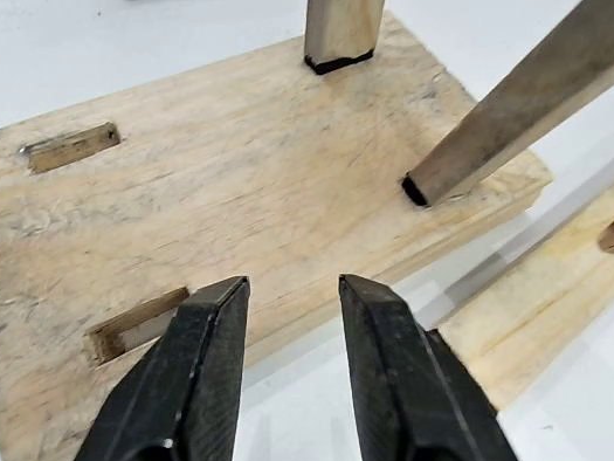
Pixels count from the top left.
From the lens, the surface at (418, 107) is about 176 millimeters away.
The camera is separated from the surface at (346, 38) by 185 millimeters.
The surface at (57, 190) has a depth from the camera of 144 millimeters.
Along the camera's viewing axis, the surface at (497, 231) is 172 millimeters out.
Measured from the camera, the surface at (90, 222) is 137 millimeters away.
